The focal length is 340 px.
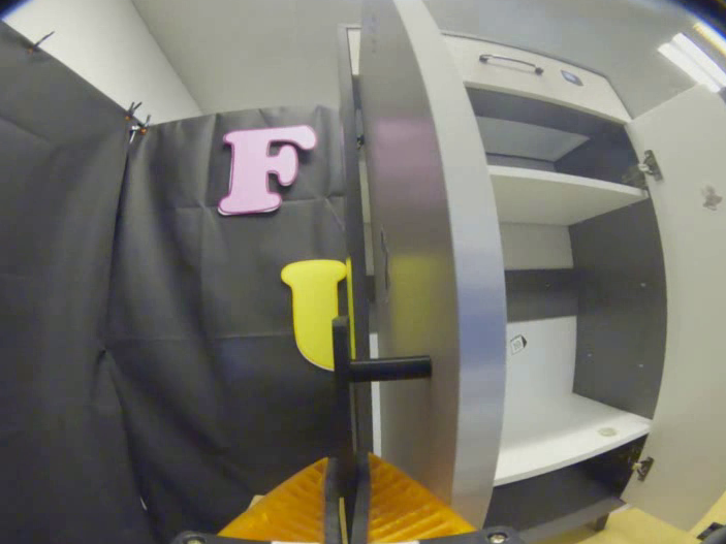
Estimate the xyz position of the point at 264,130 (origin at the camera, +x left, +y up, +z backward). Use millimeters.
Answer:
(288, 492, -887)

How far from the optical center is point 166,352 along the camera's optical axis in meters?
0.744

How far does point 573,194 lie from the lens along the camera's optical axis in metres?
0.428

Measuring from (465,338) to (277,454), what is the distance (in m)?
0.918

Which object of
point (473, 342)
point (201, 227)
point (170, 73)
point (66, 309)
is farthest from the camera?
point (170, 73)

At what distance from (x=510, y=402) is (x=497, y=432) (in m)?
0.634

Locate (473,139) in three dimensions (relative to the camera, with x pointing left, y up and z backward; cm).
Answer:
(-3.5, 4.7, -9.2)

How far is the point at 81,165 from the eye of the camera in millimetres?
609

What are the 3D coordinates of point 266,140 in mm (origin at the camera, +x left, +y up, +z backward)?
(277, 448, -884)

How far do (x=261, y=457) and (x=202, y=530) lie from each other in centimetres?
49.5

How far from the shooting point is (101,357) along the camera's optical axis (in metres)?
0.668

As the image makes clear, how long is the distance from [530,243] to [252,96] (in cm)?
234.1

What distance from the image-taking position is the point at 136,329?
2.399 feet

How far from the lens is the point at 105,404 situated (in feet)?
2.054

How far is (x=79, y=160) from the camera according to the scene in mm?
596

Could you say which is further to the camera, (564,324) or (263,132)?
(263,132)

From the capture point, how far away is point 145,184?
794 mm

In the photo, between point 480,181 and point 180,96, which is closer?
point 480,181

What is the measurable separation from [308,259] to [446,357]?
767 mm

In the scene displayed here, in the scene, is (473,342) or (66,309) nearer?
(473,342)

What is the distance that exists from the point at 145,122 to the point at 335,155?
725 millimetres

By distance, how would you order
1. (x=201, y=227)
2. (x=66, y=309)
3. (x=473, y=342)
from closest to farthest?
(x=473, y=342), (x=66, y=309), (x=201, y=227)

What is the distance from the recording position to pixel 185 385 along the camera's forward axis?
74.4 centimetres
